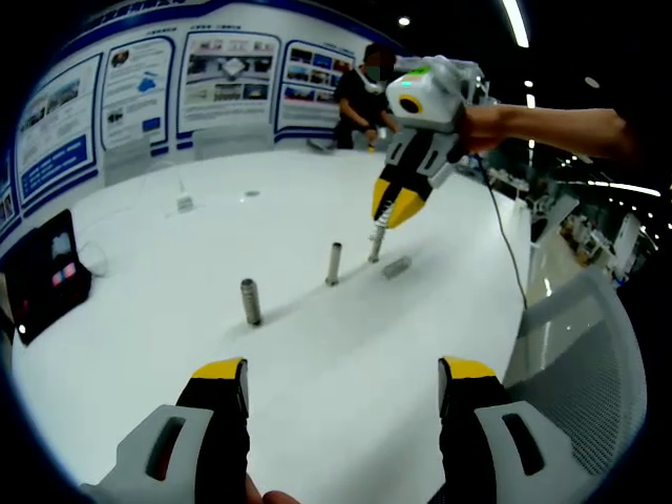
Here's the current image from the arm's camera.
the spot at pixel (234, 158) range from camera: 85.2 centimetres
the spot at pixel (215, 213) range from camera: 39.8 centimetres
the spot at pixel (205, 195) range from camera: 47.0 centimetres
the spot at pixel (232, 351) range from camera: 18.3 centimetres
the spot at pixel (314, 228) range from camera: 39.7 centimetres
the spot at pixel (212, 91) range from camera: 131.2 centimetres
